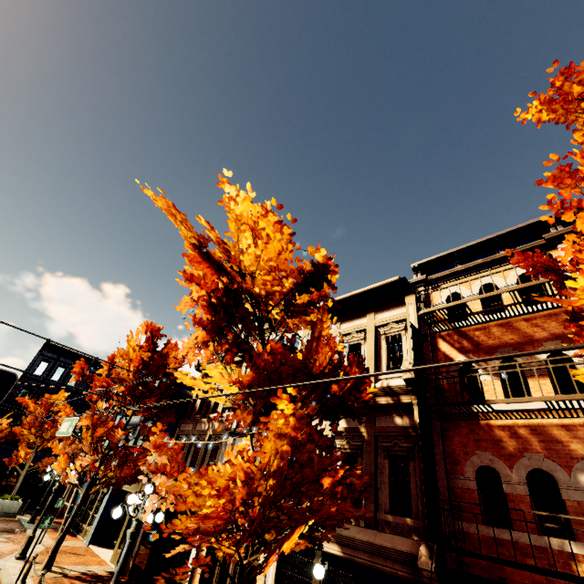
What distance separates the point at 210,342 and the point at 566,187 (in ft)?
22.6

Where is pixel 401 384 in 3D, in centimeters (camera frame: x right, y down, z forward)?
(320, 272, 856)

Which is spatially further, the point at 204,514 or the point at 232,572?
the point at 232,572

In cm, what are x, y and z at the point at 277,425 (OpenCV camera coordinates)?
(-24, 229, 500)

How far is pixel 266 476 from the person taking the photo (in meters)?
4.94

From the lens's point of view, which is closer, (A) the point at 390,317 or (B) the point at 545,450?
(B) the point at 545,450

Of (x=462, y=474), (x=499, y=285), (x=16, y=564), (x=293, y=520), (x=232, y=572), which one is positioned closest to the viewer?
(x=293, y=520)

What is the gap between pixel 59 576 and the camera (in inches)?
465

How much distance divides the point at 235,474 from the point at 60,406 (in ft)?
88.4

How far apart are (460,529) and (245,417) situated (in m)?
5.48

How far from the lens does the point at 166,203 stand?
22.4 ft

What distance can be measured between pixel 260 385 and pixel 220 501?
81.3 inches

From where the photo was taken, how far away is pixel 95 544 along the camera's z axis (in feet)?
55.2

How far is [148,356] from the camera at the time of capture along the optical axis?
1580 cm

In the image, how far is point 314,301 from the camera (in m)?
7.07

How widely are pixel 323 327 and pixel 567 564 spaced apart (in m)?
6.18

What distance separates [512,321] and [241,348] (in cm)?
738

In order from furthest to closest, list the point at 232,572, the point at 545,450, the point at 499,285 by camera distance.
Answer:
the point at 232,572, the point at 499,285, the point at 545,450

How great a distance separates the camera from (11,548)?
1430cm

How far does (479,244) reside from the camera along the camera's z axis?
31.6 ft

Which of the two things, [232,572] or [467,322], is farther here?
[232,572]

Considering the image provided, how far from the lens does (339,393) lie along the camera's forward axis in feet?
24.3

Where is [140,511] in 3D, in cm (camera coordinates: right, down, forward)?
(-430, 624, 830)
